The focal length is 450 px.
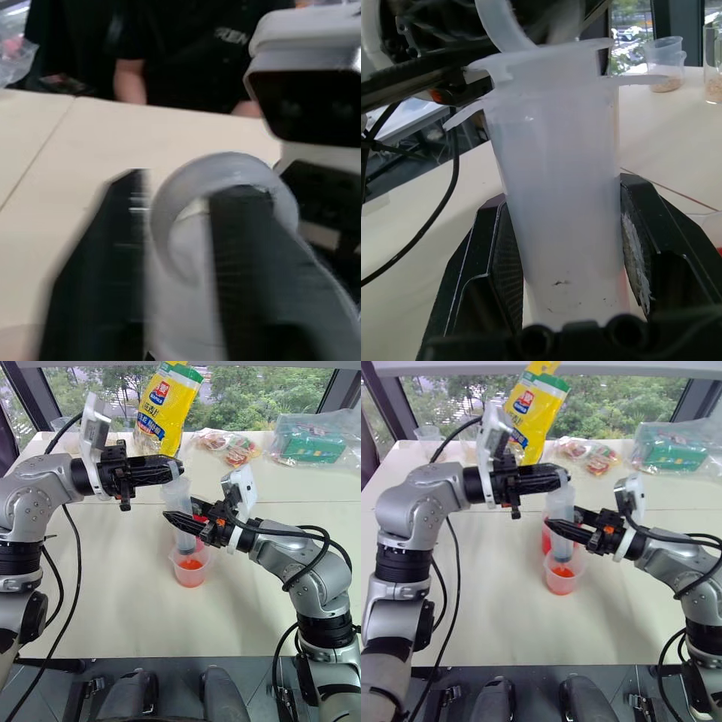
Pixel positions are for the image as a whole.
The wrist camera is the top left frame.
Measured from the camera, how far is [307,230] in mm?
170

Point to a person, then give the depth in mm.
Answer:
[194, 0], 890 mm

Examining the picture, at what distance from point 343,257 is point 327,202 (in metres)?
0.022

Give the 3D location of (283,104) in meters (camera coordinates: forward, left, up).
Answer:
(0.161, -0.036, 0.027)

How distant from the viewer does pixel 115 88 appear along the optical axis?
1.000 m

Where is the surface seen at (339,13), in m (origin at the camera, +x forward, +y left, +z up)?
(0.151, -0.053, 0.056)

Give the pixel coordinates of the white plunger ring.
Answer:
(191,184)

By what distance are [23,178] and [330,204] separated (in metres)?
0.399

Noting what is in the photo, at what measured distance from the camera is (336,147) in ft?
0.560

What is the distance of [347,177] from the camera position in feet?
0.578

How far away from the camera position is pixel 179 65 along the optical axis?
0.940m

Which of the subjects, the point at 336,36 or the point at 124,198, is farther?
the point at 336,36

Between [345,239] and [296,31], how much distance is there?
7.3cm

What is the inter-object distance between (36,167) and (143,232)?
18.52 inches

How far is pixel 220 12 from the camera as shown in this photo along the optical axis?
0.893 meters

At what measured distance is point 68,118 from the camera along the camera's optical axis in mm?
636

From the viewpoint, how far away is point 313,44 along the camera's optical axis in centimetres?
14.9
